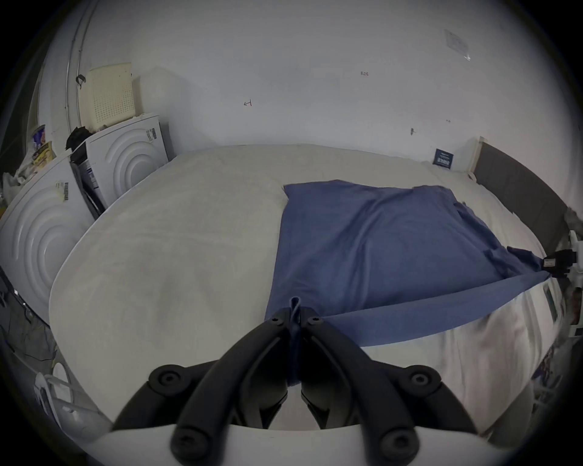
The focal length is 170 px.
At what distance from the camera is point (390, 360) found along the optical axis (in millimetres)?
150

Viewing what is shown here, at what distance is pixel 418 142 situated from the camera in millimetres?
793

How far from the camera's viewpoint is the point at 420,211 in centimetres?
33.4

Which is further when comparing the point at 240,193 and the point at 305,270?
the point at 240,193

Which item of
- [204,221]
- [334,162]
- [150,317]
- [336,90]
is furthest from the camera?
[336,90]

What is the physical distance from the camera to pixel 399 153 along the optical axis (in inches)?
34.10

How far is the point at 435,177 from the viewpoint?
0.61m

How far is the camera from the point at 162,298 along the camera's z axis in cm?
20.7

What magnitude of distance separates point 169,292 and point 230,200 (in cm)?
25.3

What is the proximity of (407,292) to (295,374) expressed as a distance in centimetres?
19.9

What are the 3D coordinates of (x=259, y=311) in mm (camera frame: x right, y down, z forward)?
(-42, 100, 207)

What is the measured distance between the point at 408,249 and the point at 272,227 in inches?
9.90

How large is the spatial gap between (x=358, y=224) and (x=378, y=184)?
0.28 metres

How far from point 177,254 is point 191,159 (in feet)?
2.17

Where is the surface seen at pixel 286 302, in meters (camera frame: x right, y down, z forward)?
(-0.007, 0.084, 0.200)

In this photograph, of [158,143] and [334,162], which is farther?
[158,143]

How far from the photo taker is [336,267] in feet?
0.75

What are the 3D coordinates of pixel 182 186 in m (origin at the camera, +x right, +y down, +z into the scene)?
(-0.357, -0.152, 0.478)

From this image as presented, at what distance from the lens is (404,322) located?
0.14 metres

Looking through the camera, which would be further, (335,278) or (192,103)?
(192,103)

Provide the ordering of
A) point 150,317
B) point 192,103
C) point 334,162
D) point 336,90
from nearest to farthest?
point 150,317 < point 334,162 < point 336,90 < point 192,103

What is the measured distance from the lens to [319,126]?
0.85m
